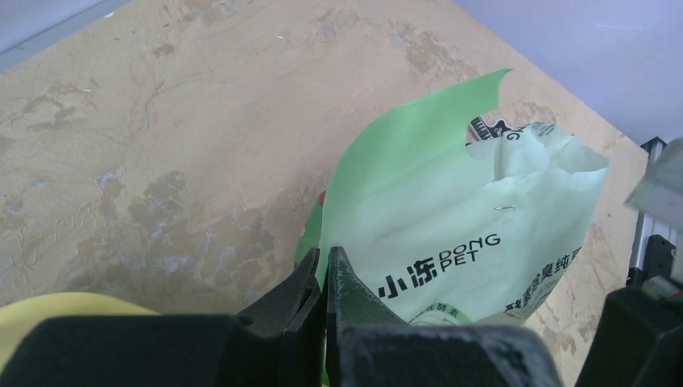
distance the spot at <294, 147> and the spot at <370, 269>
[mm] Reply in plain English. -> Between the spot at <294, 147> and the spot at <370, 269>, the distance is 249 millimetres.
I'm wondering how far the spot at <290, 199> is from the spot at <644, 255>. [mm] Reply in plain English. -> Taking depth into account, the spot at <644, 255> and the spot at <290, 199> are 500 millimetres apart.
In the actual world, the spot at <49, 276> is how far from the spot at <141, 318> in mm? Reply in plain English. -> The 3D distance between the spot at <49, 276> and the spot at <141, 318> comes to 330 millimetres.
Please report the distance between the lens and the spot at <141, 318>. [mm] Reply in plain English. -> Measured from the camera, the spot at <141, 318> is 33 millimetres away.
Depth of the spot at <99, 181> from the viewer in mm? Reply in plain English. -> The spot at <99, 181> lies at roughly 311 millimetres from the camera.
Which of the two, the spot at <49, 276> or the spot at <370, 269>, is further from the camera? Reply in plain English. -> Comparing the spot at <370, 269> and the spot at <49, 276>, the more distant object is the spot at <49, 276>.
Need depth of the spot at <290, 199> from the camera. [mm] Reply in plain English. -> The distance between the camera and the spot at <290, 199> comes out to 360 millimetres.
